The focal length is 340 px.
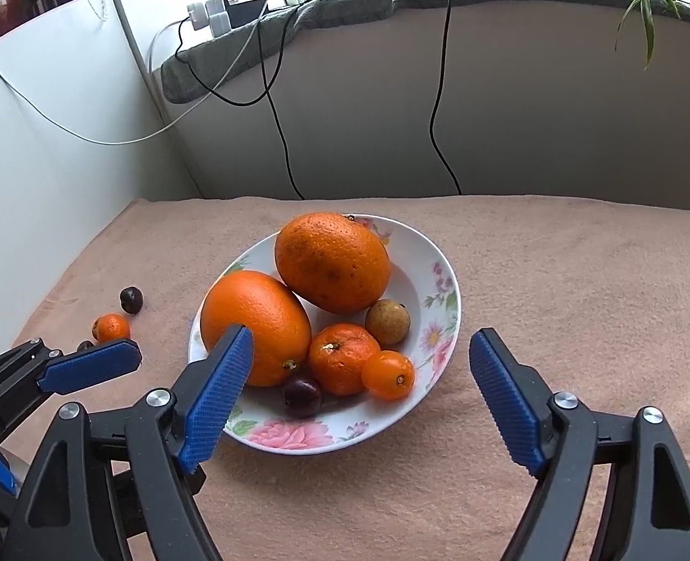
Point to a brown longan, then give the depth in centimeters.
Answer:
(387, 321), 19.2 centimeters

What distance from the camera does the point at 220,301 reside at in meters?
0.184

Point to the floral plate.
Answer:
[434, 278]

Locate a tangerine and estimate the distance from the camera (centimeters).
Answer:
(343, 359), 17.4 centimeters

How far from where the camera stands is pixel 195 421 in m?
0.073

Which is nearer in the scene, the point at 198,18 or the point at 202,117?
the point at 198,18

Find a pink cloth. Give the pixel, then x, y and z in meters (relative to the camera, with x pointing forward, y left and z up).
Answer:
[576,307], at (0.185, -0.152, -0.022)

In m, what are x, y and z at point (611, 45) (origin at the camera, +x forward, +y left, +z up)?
(0.212, -0.295, 0.248)

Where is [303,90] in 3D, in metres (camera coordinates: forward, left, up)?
(0.391, 0.057, 0.248)

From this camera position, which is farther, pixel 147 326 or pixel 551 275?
pixel 147 326

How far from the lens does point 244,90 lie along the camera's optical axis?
1.377 feet

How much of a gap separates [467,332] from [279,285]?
120mm

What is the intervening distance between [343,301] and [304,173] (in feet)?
1.168

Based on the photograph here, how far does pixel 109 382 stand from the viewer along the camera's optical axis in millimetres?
246

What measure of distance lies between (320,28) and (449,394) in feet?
1.318

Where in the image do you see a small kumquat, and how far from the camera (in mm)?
[388, 375], 152 mm

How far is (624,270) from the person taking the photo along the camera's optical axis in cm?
18.6

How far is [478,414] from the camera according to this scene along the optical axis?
0.166m

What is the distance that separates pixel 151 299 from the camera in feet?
1.015

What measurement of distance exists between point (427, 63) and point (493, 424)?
0.361 m

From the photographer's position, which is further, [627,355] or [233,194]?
[233,194]

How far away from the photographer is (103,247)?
1.388ft

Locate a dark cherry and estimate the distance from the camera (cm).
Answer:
(302, 396), 17.1 cm
